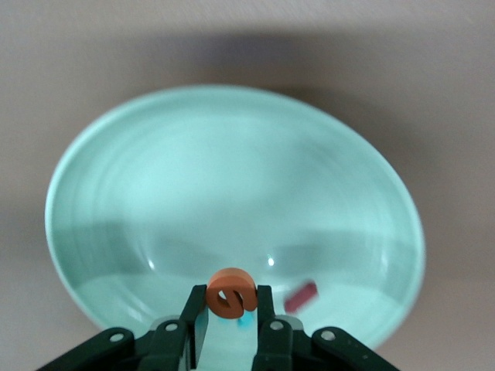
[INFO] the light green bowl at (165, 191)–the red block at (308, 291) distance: 10.6cm
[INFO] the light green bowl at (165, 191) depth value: 16.4cm
